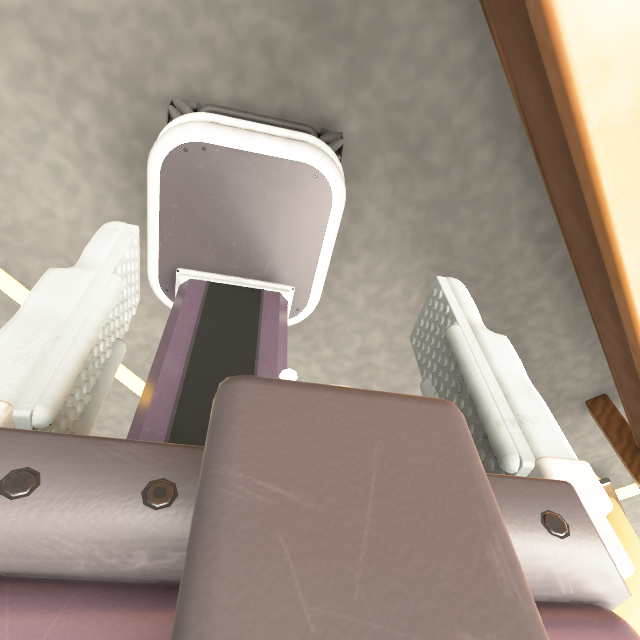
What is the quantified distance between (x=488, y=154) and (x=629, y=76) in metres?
0.87

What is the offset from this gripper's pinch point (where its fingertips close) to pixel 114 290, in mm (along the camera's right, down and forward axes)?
(-40, 4, -42)

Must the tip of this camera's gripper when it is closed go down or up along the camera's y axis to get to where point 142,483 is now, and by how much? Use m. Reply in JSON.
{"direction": "down", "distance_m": 0.034}

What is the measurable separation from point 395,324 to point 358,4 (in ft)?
2.81

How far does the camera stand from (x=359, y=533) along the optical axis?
4.3 centimetres

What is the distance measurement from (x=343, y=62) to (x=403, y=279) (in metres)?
0.60

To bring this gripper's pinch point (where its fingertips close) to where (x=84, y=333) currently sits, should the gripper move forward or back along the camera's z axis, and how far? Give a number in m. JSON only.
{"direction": "back", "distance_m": 0.057}

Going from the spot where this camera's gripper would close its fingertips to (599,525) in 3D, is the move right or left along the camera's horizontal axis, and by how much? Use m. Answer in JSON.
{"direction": "right", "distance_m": 0.064}

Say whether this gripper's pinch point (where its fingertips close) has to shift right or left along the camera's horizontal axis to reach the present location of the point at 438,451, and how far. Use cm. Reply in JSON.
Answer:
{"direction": "right", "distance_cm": 2.4}

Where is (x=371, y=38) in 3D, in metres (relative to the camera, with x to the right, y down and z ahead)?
(0.110, -0.603, 1.006)

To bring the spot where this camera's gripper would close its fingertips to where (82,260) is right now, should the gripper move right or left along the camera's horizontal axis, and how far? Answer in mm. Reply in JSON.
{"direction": "left", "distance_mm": 51}

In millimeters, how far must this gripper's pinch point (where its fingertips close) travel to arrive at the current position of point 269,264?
903

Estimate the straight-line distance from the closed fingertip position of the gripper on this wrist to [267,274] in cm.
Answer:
91.7

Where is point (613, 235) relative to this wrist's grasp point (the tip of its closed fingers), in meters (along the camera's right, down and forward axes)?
(0.284, -0.068, 0.280)

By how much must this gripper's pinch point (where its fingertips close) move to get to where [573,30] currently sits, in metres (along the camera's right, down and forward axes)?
(0.190, -0.194, 0.175)

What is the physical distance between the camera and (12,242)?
1.25m

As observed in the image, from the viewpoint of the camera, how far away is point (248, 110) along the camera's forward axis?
1082 millimetres

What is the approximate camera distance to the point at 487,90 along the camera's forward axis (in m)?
1.08

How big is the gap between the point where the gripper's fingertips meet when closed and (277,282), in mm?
927

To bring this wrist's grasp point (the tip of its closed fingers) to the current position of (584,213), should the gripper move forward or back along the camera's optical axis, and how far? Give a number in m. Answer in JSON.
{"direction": "forward", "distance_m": 0.386}
